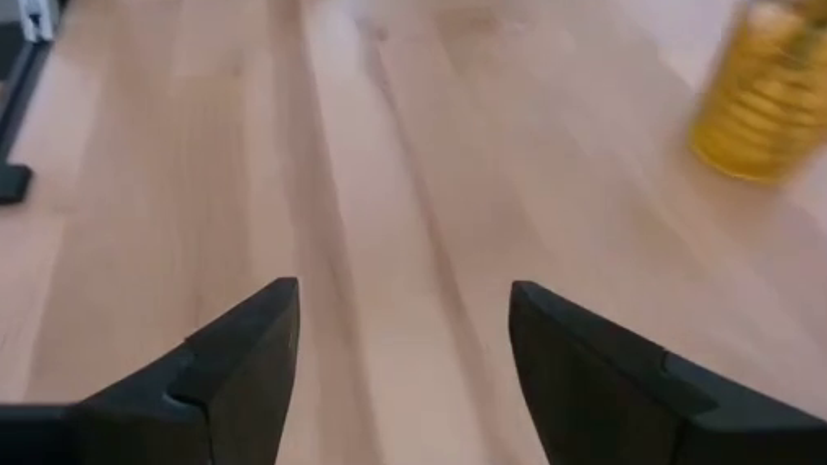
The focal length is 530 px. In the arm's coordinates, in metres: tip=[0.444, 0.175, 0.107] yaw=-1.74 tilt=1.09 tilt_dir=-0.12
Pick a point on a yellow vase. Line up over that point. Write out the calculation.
Yellow vase: at (796, 74)
Spot straight below the gripper: (414, 461)
Error right in the picture ≈ 0.181 m
Error up in the picture ≈ 0.140 m
Picture right, in the arm's axes = (cos(yaw), sin(yaw)) = (cos(-1.74), sin(-1.74)) = (-0.168, -0.986)
Picture up, in the arm's axes = (-sin(yaw), cos(yaw)) = (0.986, -0.168)
Move = error right × picture right + error up × picture up = 0.181 × (-0.168, -0.986) + 0.140 × (0.986, -0.168) = (0.108, -0.202) m
Goal = tip + move = (0.444, 0.175) + (0.108, -0.202) = (0.552, -0.027) m
Distance to move = √(0.108² + (-0.202)²) = 0.229 m
Lined up already (within 0.02 m)? 0.229 ≥ 0.02, so no
